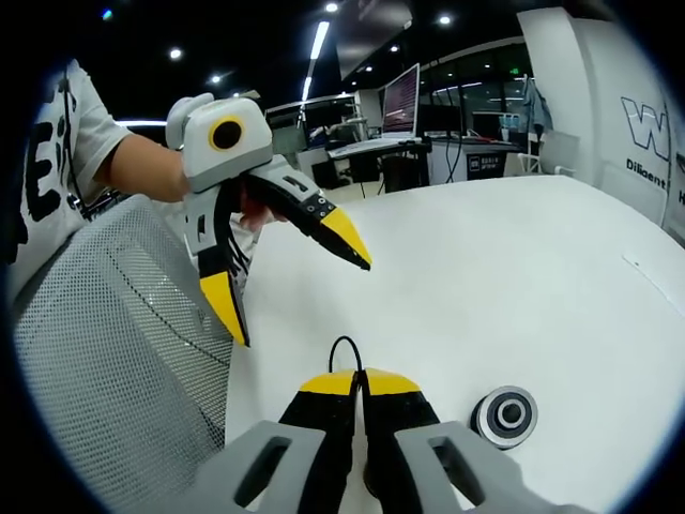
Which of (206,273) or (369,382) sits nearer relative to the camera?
(369,382)

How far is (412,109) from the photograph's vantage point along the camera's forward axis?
0.516m

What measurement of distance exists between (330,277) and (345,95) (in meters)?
5.056

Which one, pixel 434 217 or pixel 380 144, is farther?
pixel 380 144

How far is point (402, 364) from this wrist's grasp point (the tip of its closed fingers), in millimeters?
45

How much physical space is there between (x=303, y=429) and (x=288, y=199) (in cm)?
15.0

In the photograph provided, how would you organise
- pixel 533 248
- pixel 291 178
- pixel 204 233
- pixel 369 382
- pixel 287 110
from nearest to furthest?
pixel 369 382 → pixel 204 233 → pixel 291 178 → pixel 533 248 → pixel 287 110

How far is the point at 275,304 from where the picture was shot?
23.7 cm

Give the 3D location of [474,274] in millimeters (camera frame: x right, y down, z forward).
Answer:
(134, 13, 221)

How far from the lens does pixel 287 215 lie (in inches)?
6.93

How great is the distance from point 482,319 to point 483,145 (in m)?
2.046

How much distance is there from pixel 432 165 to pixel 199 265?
2.194 meters

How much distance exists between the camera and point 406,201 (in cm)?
44.7

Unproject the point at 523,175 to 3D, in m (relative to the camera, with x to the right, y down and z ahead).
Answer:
(1.622, -0.829, 1.557)

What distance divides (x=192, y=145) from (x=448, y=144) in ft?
6.804

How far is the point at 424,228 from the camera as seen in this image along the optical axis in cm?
33.2

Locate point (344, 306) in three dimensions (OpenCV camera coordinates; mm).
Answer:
(-7, 43, 218)

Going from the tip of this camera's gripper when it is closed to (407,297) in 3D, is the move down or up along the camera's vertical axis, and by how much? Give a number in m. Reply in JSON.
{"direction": "up", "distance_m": 0.029}

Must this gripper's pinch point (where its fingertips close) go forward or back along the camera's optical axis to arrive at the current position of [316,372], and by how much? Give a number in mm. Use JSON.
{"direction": "forward", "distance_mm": 33}

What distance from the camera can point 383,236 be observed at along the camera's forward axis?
0.331 metres

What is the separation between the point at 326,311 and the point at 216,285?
11.8 cm

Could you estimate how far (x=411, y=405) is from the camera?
6.7 centimetres

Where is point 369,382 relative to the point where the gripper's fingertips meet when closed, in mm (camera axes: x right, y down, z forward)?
(4, -10, -38)

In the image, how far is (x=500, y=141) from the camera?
1.686m

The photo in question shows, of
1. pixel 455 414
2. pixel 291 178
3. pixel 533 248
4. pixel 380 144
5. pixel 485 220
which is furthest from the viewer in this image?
pixel 380 144

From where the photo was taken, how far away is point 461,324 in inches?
6.74

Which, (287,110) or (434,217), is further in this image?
(287,110)
